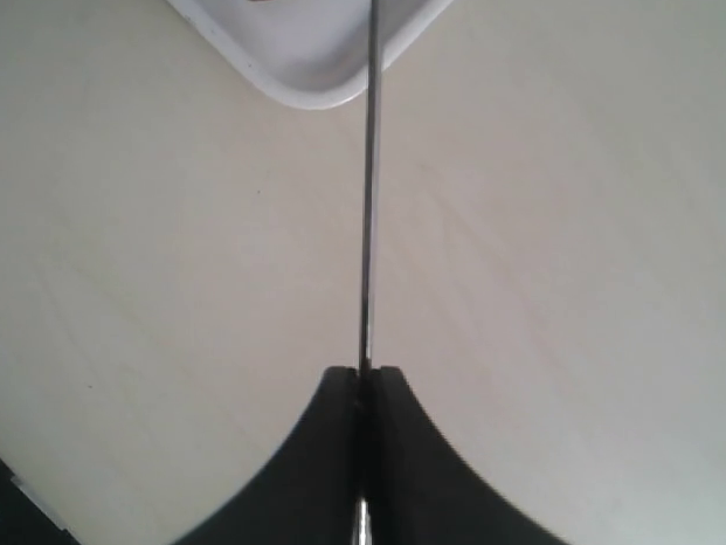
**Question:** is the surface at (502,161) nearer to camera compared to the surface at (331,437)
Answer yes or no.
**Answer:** No

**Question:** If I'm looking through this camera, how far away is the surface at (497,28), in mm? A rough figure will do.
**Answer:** 230mm

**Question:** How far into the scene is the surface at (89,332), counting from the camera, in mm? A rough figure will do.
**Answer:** 228mm

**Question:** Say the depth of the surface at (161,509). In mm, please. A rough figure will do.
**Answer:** 240mm

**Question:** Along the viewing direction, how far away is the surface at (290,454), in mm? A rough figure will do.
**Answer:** 84mm

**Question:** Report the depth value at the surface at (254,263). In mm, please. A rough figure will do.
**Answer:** 231mm

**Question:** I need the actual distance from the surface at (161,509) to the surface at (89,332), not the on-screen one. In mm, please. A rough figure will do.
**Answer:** 78mm

